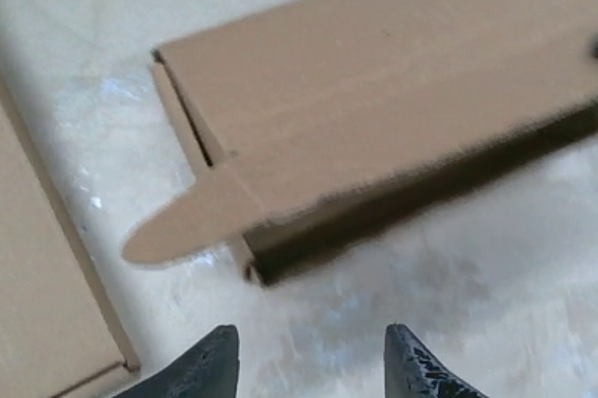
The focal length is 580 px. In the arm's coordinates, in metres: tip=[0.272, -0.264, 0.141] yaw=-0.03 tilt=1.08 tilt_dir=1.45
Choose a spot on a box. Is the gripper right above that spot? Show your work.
Box: at (360, 102)
Going straight down, the gripper lands at: (277, 359)
Gap right in the image ≈ 0.019 m
Gap up in the image ≈ 0.080 m
Image right, in the arm's axes = (cos(yaw), sin(yaw)) = (cos(-0.03), sin(-0.03)) = (1.000, -0.030)
Image up, in the arm's axes = (-sin(yaw), cos(yaw)) = (0.030, 1.000)
Move = gap right × image right + gap up × image up = 0.019 × (1.000, -0.030) + 0.080 × (0.030, 1.000) = (0.021, 0.079) m
New position = tip + move = (0.272, -0.264) + (0.021, 0.079) = (0.293, -0.185) m
Length of the move = √(0.021² + 0.079²) = 0.082 m
Lined up (within 0.02 m)? 0.082 ≥ 0.02, so no
